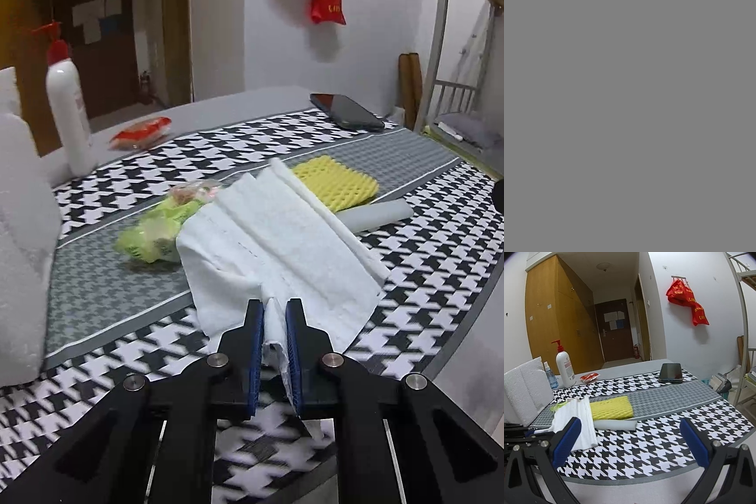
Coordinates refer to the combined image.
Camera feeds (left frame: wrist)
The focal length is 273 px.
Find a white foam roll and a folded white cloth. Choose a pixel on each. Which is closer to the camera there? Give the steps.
White foam roll: at (382, 212), depth ≈ 21.1 cm
Folded white cloth: at (280, 239), depth ≈ 14.2 cm
Depths: 14.2 < 21.1
Closer: folded white cloth
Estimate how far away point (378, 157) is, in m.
0.30
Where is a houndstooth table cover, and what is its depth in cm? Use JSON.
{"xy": [427, 283], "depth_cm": 17.1}
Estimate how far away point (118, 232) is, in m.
0.20
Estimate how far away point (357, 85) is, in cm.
159.8
